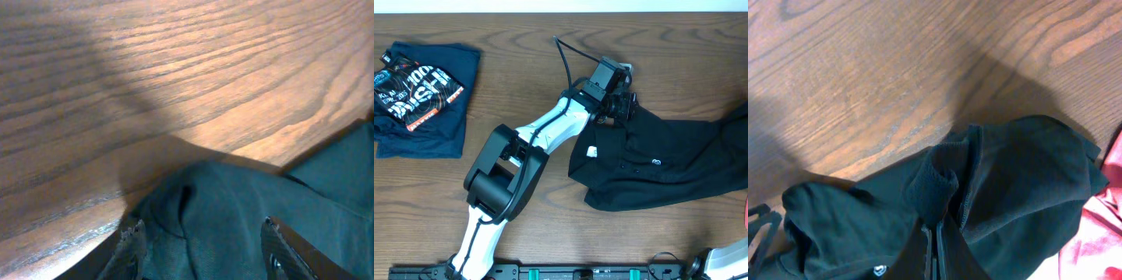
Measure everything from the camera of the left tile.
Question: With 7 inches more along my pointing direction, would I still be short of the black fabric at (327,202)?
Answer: no

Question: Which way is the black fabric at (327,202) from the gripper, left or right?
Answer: right

